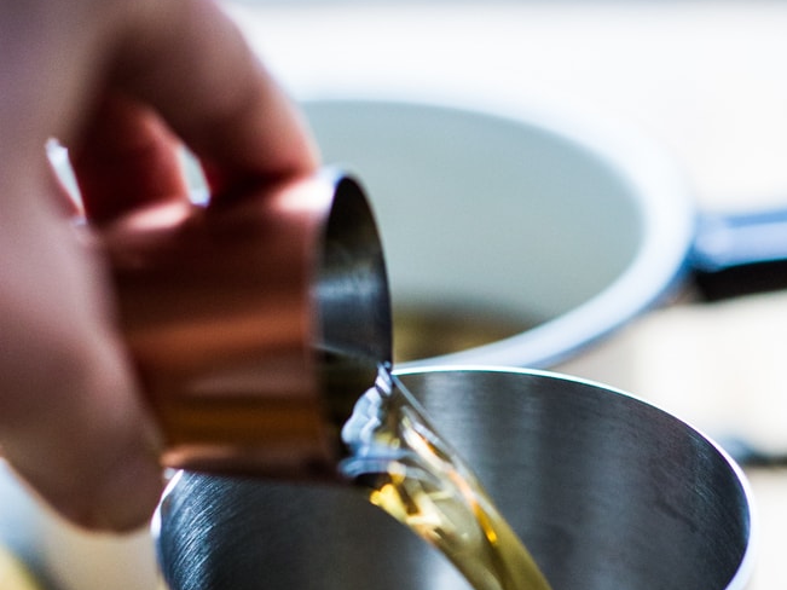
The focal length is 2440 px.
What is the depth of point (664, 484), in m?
0.404
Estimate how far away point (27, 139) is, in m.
0.346
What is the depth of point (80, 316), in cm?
34.4
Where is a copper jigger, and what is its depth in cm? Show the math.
Location: (255, 322)
Endpoints: (235, 472), (272, 185)
Apparent size = sqrt((272 - 235)^2 + (472 - 185)^2) = 289 px
Actual size: about 4.2 cm
Depth = focal length * actual size / apparent size = 2440 * 4.2 / 289 = 35.5 cm
